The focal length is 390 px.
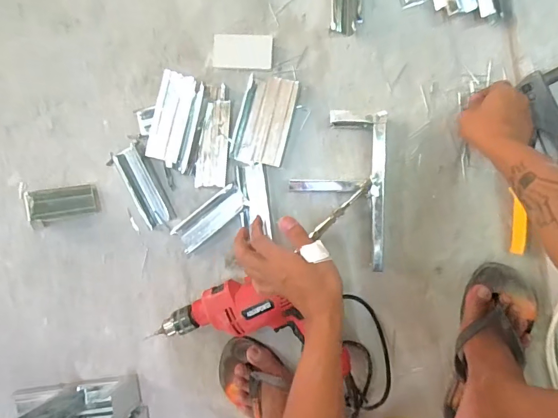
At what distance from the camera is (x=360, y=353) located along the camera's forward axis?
620 millimetres

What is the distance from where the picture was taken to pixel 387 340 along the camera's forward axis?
2.011ft

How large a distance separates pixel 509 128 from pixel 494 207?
0.175 meters

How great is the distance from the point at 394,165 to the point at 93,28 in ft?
1.785

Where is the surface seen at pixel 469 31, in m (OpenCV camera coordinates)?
(0.288, -0.269, 0.583)

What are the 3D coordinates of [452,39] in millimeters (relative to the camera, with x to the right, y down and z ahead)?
(263, -258, 587)

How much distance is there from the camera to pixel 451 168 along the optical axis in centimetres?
60.4

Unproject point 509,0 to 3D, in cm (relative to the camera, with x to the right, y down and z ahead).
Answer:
(33.2, -30.1, 55.8)

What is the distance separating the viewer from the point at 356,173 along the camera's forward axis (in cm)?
61.2

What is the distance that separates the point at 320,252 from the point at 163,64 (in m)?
0.415

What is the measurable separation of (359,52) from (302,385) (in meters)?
0.493

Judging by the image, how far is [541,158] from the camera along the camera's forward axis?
403mm

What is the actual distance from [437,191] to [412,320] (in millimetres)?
211

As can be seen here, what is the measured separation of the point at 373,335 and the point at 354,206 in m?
0.207

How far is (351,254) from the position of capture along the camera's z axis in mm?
618

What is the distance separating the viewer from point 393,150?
61.5 cm

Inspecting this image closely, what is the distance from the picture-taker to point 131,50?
64.0 cm

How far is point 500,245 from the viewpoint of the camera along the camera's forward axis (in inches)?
23.44
